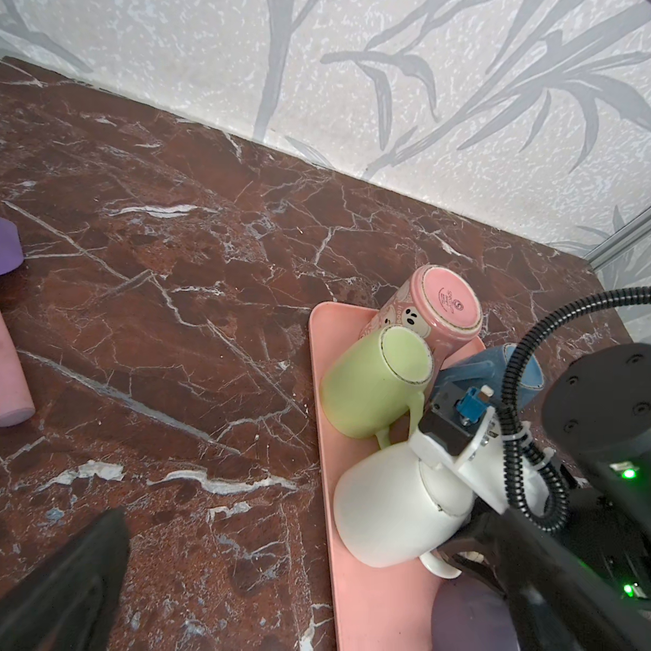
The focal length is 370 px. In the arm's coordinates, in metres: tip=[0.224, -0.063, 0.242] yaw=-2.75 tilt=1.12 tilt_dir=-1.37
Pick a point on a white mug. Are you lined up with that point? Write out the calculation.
White mug: at (394, 508)
Going straight down, the gripper lands at: (193, 579)
Error right in the image ≈ 0.130 m
Error up in the image ≈ 0.040 m
Image right, in the arm's axes = (cos(yaw), sin(yaw)) = (cos(-2.75), sin(-2.75)) = (-0.924, -0.382)
Image up, in the arm's axes = (-sin(yaw), cos(yaw)) = (0.382, -0.924)
Move = error right × image right + error up × image up = 0.130 × (-0.924, -0.382) + 0.040 × (0.382, -0.924) = (-0.105, -0.087) m
Goal = tip + move = (0.224, -0.063) + (-0.105, -0.087) = (0.119, -0.150) m
Distance to move = √((-0.105)² + (-0.087)²) = 0.136 m
Lined up (within 0.02 m)? 0.136 ≥ 0.02, so no
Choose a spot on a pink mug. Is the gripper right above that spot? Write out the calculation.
Pink mug: at (433, 310)
Going straight down, the gripper lands at: (193, 579)
Error right in the image ≈ 0.172 m
Error up in the image ≈ 0.198 m
Image right, in the arm's axes = (cos(yaw), sin(yaw)) = (cos(-2.75), sin(-2.75)) = (-0.924, -0.382)
Image up, in the arm's axes = (-sin(yaw), cos(yaw)) = (0.382, -0.924)
Move = error right × image right + error up × image up = 0.172 × (-0.924, -0.382) + 0.198 × (0.382, -0.924) = (-0.083, -0.249) m
Goal = tip + move = (0.224, -0.063) + (-0.083, -0.249) = (0.141, -0.312) m
Distance to move = √((-0.083)² + (-0.249)²) = 0.262 m
Lined up (within 0.02 m)? 0.262 ≥ 0.02, so no
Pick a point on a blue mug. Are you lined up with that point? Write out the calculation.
Blue mug: at (485, 367)
Going straight down, the gripper lands at: (193, 579)
Error right in the image ≈ 0.256 m
Error up in the image ≈ 0.174 m
Image right, in the arm's axes = (cos(yaw), sin(yaw)) = (cos(-2.75), sin(-2.75)) = (-0.924, -0.382)
Image up, in the arm's axes = (-sin(yaw), cos(yaw)) = (0.382, -0.924)
Move = error right × image right + error up × image up = 0.256 × (-0.924, -0.382) + 0.174 × (0.382, -0.924) = (-0.170, -0.259) m
Goal = tip + move = (0.224, -0.063) + (-0.170, -0.259) = (0.054, -0.322) m
Distance to move = √((-0.170)² + (-0.259)²) = 0.310 m
Lined up (within 0.02 m)? 0.310 ≥ 0.02, so no
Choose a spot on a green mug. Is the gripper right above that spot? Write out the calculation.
Green mug: at (378, 388)
Going straight down, the gripper lands at: (193, 579)
Error right in the image ≈ 0.125 m
Error up in the image ≈ 0.130 m
Image right, in the arm's axes = (cos(yaw), sin(yaw)) = (cos(-2.75), sin(-2.75)) = (-0.924, -0.382)
Image up, in the arm's axes = (-sin(yaw), cos(yaw)) = (0.382, -0.924)
Move = error right × image right + error up × image up = 0.125 × (-0.924, -0.382) + 0.130 × (0.382, -0.924) = (-0.066, -0.168) m
Goal = tip + move = (0.224, -0.063) + (-0.066, -0.168) = (0.158, -0.231) m
Distance to move = √((-0.066)² + (-0.168)²) = 0.180 m
Lined up (within 0.02 m)? 0.180 ≥ 0.02, so no
